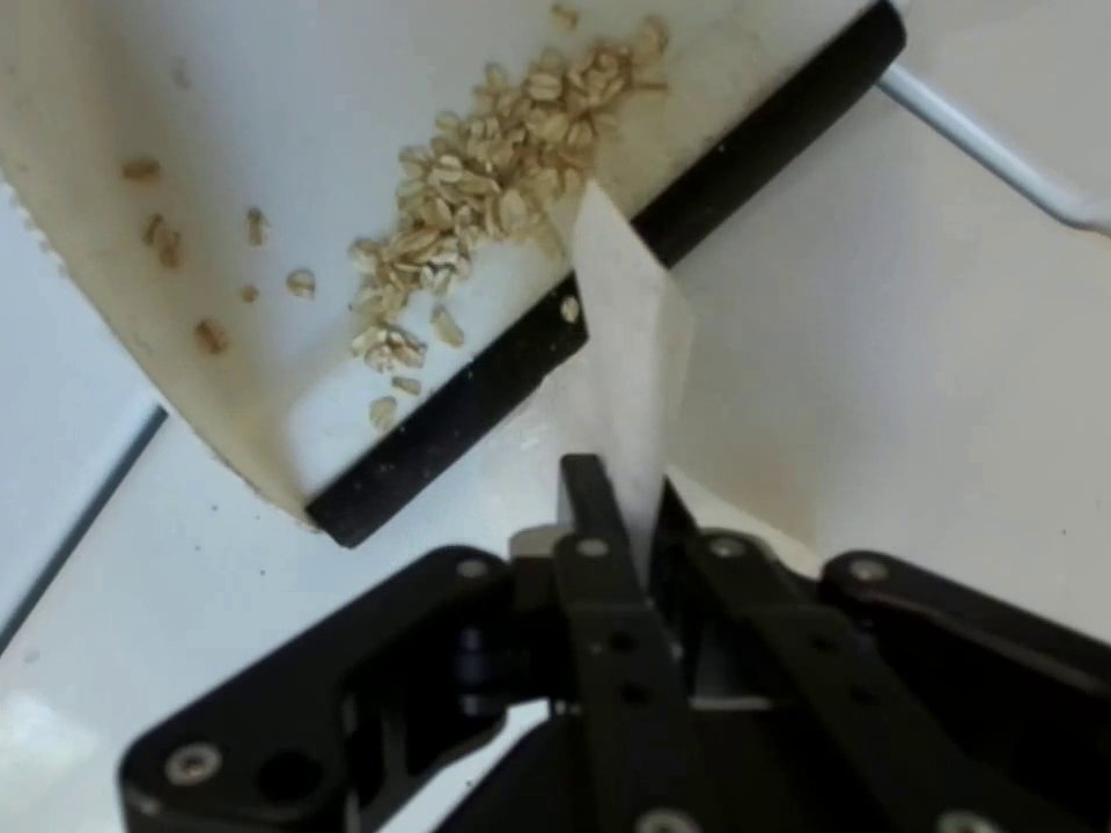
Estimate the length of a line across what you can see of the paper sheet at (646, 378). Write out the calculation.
Physical span: about 1.7 cm
Edge pixels: (594, 385), (686, 373)
Span in pixels = sqrt((686 - 594)^2 + (385 - 373)^2) = 93 px
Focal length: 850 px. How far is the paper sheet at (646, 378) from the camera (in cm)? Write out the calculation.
Distance from the camera = focal length * physical span / span in pixels = 850 * 1.7 / 93 = 15.5 cm
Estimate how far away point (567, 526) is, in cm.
14.6
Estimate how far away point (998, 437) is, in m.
0.232
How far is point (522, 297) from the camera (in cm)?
21.3
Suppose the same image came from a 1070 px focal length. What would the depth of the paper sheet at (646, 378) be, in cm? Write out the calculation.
Distance from the camera = focal length * physical span / span in pixels = 1070 * 1.7 / 93 = 19.6 cm
